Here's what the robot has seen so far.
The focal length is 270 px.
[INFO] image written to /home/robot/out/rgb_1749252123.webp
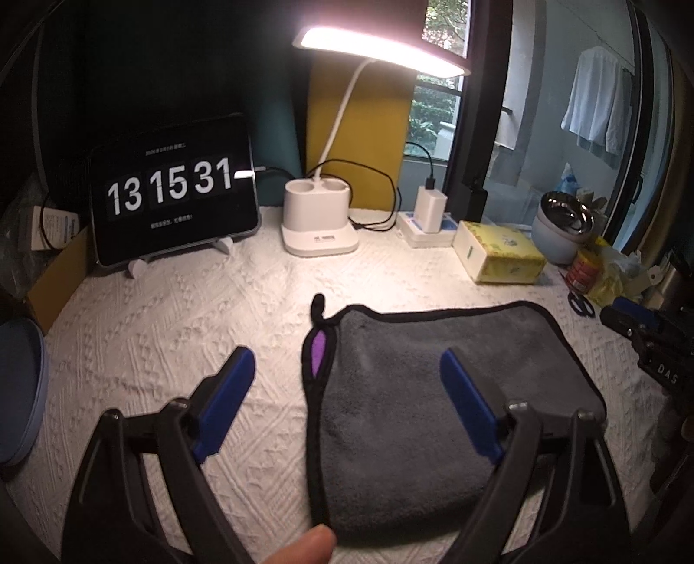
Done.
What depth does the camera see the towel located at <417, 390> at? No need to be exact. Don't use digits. twenty centimetres
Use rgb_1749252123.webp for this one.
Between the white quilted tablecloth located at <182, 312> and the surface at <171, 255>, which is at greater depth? the surface at <171, 255>
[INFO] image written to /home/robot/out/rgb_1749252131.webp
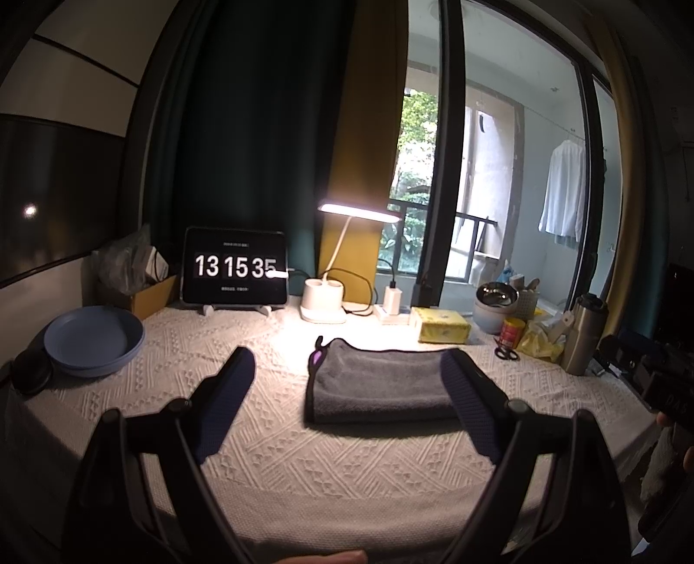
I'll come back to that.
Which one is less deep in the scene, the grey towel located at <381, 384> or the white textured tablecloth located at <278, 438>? the white textured tablecloth
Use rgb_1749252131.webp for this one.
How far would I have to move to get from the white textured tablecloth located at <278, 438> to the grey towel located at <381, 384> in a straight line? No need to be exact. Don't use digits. eighteen centimetres
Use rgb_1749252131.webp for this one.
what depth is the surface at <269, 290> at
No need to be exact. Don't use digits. fifty-nine centimetres
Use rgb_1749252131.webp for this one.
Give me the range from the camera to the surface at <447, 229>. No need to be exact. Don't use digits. seventy-six centimetres
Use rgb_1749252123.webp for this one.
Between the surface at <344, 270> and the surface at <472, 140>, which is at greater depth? the surface at <472, 140>
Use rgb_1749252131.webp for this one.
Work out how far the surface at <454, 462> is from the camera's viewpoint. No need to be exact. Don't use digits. twenty-three centimetres
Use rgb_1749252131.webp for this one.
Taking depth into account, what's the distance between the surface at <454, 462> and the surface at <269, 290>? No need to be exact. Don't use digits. fifty centimetres
